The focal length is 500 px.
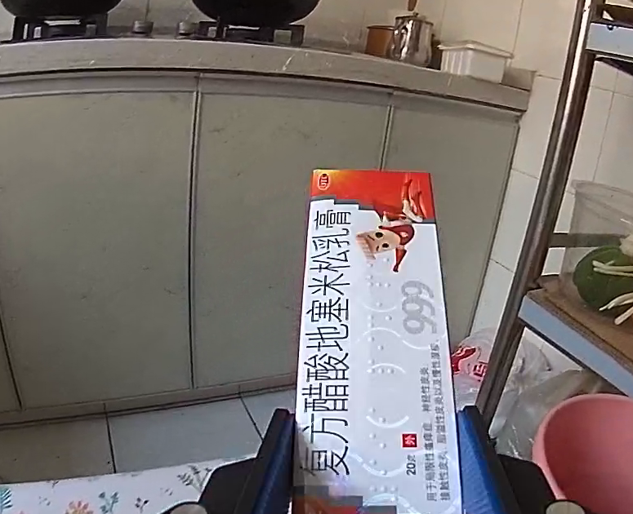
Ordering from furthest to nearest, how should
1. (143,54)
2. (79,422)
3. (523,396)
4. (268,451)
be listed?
1. (79,422)
2. (143,54)
3. (523,396)
4. (268,451)

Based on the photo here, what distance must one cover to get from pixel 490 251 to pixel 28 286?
3.616ft

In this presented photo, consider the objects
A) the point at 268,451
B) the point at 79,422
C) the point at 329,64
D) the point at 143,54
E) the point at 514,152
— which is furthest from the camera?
the point at 514,152

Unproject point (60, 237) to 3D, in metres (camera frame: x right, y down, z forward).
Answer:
(-0.468, -0.043, 0.837)

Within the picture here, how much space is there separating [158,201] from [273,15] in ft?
1.656

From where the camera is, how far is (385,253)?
14.6cm

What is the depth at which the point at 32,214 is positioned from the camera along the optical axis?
798mm

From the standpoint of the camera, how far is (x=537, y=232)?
64.8 cm

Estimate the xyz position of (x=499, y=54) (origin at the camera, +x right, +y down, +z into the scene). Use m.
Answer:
(0.394, -0.462, 1.009)

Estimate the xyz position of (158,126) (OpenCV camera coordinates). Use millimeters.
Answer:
(-282, -231, 841)

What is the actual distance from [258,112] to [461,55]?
1.635 ft

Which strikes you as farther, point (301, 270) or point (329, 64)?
point (301, 270)

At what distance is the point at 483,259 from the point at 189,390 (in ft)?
2.662

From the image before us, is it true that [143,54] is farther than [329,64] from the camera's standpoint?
No

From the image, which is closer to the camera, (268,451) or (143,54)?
(268,451)

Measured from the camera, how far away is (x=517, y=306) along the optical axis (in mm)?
682

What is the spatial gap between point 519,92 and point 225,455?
1072mm

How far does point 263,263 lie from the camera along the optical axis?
1.035 metres

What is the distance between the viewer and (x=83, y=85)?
29.80 inches

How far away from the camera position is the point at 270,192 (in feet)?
3.217

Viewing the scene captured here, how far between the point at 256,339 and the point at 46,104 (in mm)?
659

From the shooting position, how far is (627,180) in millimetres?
889

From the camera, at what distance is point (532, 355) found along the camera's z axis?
106.9 centimetres
